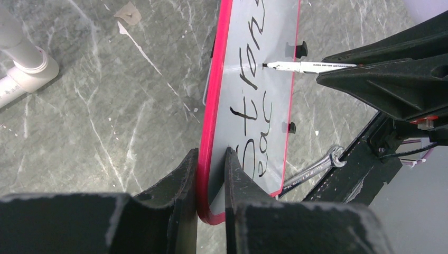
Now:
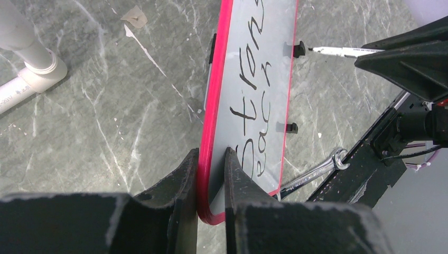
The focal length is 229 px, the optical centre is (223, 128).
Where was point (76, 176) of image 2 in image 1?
[70, 178]
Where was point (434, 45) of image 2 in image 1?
moved
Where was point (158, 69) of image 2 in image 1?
[153, 67]
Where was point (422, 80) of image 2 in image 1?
moved
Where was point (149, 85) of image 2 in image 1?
[144, 84]
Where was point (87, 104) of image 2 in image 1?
[80, 104]
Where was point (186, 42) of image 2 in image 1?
[181, 39]
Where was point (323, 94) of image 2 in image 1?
[320, 92]
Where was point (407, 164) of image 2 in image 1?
[402, 161]
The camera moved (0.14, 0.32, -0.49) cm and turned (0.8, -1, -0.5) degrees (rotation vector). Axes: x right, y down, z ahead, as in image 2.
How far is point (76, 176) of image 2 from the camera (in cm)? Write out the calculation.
In image 1: (70, 178)
Lens distortion: small
Without the rotation = (70, 178) rotated by (-0.8, 1, 0.5) degrees = (75, 179)
Shift in y = 179 - 176 = 3 px, too small to triangulate
Depth by eye ≈ 31.5 cm
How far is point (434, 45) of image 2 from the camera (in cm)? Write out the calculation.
In image 1: it moved, so can't triangulate
Depth by eye ≈ 19.2 cm
